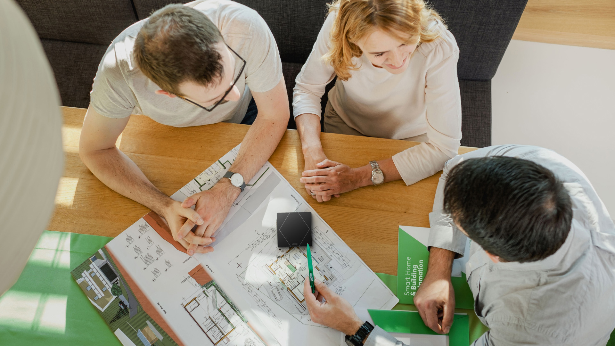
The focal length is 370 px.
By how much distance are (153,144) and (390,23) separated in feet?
2.78

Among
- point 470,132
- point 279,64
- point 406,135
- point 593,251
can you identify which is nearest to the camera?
point 593,251

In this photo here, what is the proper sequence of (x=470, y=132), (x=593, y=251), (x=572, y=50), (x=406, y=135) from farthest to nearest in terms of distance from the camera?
(x=572, y=50), (x=470, y=132), (x=406, y=135), (x=593, y=251)

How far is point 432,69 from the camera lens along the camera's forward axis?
47.1 inches

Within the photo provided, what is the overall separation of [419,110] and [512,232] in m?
0.71

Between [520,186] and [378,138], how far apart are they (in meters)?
0.57

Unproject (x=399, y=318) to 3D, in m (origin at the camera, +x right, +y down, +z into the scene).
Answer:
(0.25, 0.40, 1.03)

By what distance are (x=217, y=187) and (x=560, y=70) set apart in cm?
234

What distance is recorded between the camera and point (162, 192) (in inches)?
46.7

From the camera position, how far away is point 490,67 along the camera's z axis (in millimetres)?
1733

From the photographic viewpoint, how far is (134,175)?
117cm

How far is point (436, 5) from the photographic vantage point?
1574 millimetres

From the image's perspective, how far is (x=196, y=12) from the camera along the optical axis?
979 millimetres

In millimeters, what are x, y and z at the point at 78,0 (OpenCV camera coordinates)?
(-1106, -835, 1805)

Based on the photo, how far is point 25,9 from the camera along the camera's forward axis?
1.84 meters

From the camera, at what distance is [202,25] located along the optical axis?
37.5 inches

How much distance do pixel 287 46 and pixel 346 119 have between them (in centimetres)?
54

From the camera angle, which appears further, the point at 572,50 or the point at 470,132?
the point at 572,50

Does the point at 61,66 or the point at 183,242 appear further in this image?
the point at 61,66

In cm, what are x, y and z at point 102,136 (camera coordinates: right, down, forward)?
(-64, -11, 116)

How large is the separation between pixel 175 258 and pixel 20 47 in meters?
0.93

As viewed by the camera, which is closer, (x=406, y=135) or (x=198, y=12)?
(x=198, y=12)

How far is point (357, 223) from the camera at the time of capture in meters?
1.15
